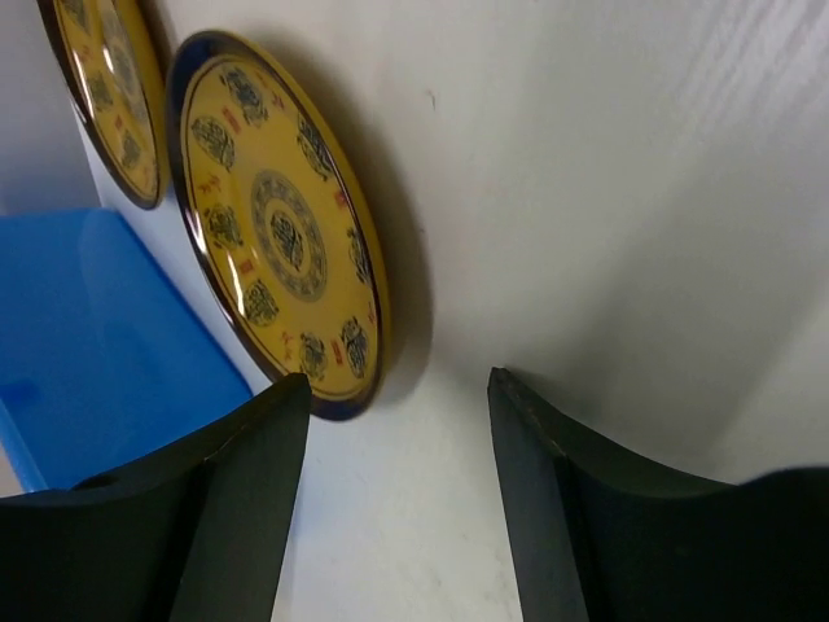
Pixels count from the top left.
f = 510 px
Please say if the bright blue plastic bin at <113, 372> is on the left or right of the tool.
left
so is the yellow plate at <277, 219> left of the tool tip or what
(Y/N)
Y.
Depth estimate for the yellow plate at <277, 219>, please. Give it in millimetres. Digits only.
204
How far must you still advance to be level with the bright blue plastic bin, in millimetres? Digits only.
92
